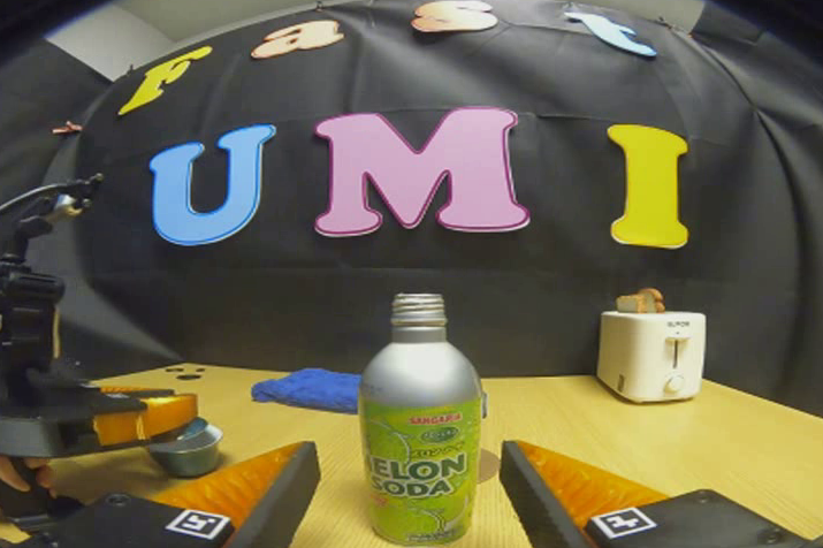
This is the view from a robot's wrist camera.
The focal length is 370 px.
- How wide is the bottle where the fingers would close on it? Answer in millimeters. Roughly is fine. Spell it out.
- sixty-five millimetres
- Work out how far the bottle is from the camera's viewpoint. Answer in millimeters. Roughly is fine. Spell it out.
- one hundred seventy-nine millimetres
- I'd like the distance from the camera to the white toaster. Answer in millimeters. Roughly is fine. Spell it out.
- four hundred eighty-three millimetres
